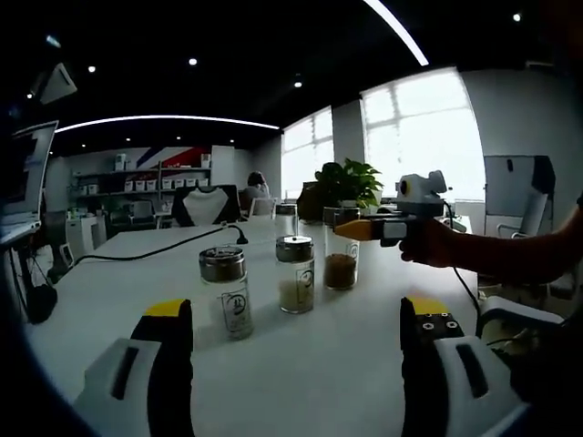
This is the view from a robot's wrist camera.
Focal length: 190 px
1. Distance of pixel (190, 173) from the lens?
Close to 431.7 centimeters.
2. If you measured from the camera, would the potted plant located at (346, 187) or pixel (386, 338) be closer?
Pixel (386, 338), by the look of it.
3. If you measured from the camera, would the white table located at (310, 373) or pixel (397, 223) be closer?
Should be the white table located at (310, 373).
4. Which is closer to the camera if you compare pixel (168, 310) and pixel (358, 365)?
Should be pixel (168, 310).
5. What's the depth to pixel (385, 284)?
Maybe 27.0 centimeters.
